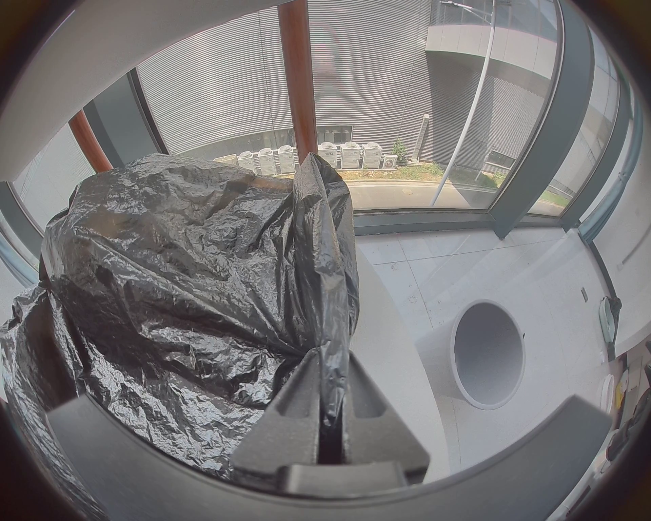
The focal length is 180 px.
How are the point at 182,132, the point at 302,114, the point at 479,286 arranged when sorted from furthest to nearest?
the point at 479,286
the point at 182,132
the point at 302,114

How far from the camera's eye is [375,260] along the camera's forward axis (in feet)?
2.007

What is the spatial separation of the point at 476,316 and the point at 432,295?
279mm

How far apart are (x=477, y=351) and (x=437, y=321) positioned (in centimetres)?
22.3

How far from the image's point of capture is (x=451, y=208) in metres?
0.689

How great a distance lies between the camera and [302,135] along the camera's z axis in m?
0.177

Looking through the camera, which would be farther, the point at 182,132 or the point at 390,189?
the point at 390,189

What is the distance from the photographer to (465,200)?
655mm

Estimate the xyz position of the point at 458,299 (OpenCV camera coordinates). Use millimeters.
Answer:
(474, 136, 527)

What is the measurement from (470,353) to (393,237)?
1.589ft

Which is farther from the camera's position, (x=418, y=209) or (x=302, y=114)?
(x=418, y=209)

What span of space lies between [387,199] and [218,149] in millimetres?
587

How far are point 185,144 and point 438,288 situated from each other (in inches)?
35.98

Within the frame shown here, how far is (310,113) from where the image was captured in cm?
15.6

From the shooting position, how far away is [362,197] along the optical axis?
0.609 m

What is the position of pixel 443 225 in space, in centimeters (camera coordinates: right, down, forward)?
(51.1, -15.5, 66.5)

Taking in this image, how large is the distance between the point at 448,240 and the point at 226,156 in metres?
0.876

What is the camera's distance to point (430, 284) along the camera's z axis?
55.9cm

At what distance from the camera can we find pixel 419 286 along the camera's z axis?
558mm

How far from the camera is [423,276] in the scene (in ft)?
1.890

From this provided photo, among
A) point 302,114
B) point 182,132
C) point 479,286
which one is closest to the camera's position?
point 302,114

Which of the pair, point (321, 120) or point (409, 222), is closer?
point (321, 120)

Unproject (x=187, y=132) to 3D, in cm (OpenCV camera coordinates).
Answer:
(-36.6, -34.4, 32.5)
